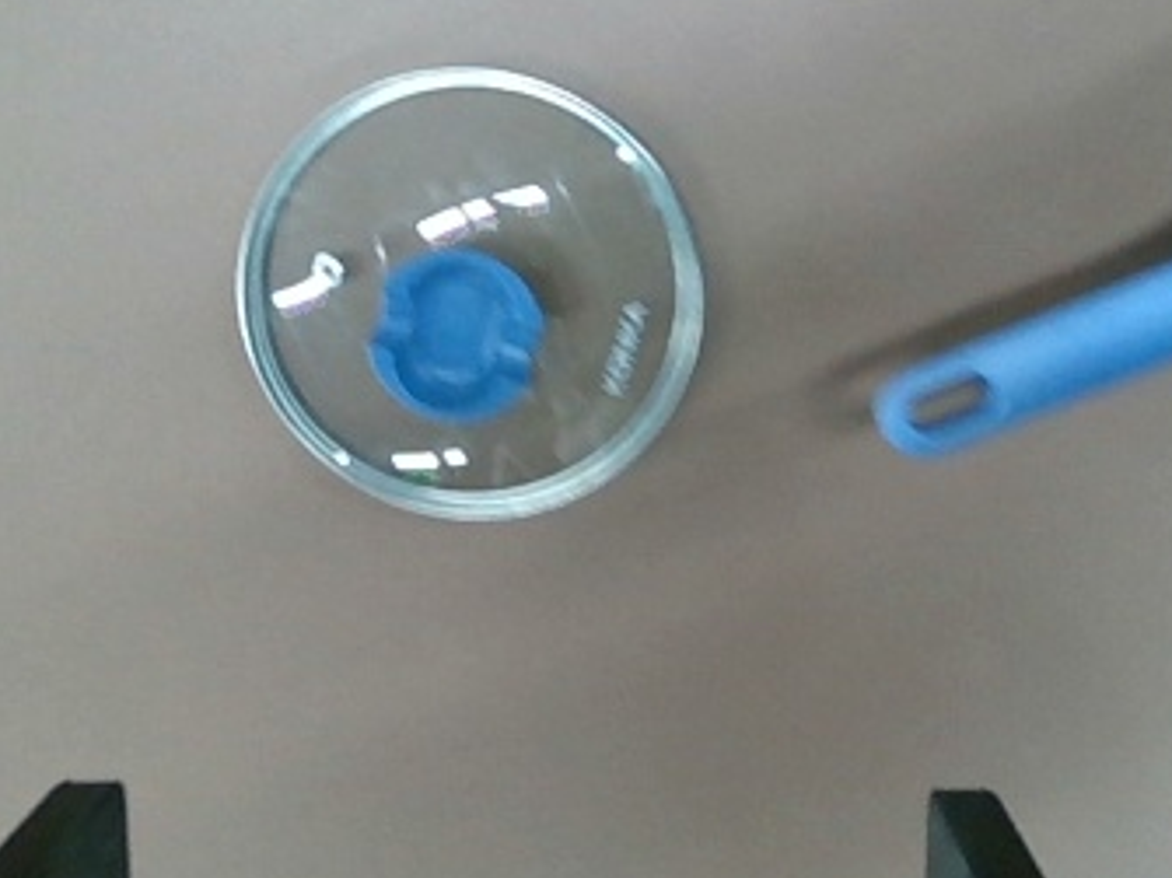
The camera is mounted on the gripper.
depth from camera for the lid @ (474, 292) Estimated at 18.2 in.
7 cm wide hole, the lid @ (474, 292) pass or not no
